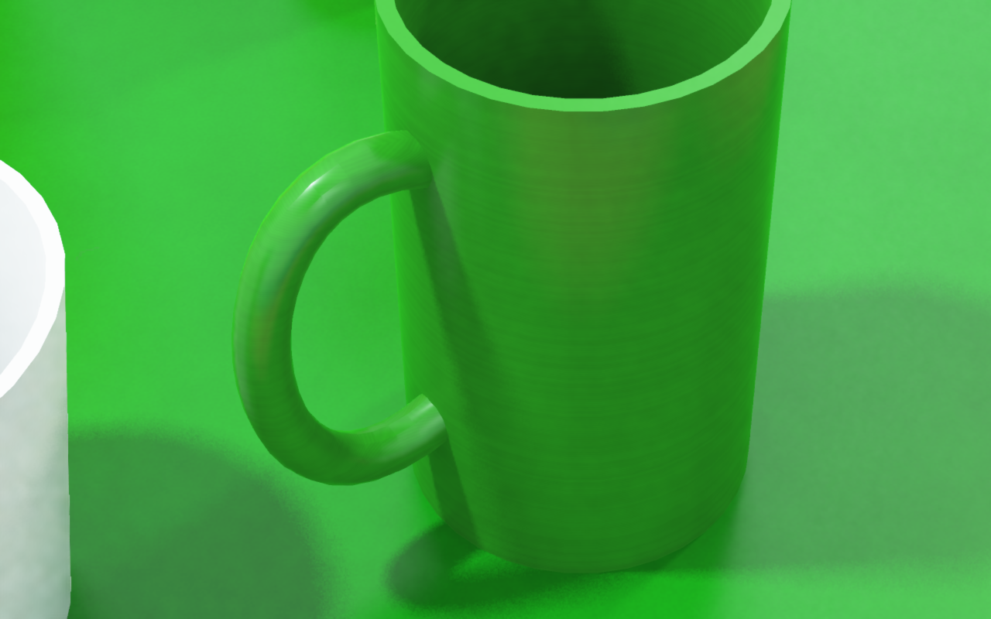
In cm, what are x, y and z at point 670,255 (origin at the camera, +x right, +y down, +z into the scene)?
(2.9, -0.9, 34.4)

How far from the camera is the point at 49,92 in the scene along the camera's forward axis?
1.653 ft

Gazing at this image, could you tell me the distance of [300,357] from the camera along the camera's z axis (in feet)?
1.45

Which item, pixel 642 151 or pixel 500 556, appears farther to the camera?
pixel 500 556

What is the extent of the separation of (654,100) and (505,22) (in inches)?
2.80

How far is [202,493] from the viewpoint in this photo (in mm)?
416

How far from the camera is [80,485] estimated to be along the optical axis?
418 millimetres

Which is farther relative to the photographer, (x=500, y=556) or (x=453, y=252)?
(x=500, y=556)

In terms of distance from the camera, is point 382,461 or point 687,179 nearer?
point 687,179

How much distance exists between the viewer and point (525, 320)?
0.35 metres

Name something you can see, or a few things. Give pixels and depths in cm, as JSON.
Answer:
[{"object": "mug", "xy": [548, 270], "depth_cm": 34.3}]

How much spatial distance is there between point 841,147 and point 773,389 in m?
0.08

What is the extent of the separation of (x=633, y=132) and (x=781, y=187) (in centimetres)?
15.8

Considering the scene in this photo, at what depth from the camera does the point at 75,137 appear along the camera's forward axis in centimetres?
49.2

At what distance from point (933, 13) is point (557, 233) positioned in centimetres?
21.4

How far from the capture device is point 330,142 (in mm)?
489

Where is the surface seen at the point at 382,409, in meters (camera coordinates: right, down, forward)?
(-0.023, 0.020, 0.430)

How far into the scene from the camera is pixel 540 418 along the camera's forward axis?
0.37 m
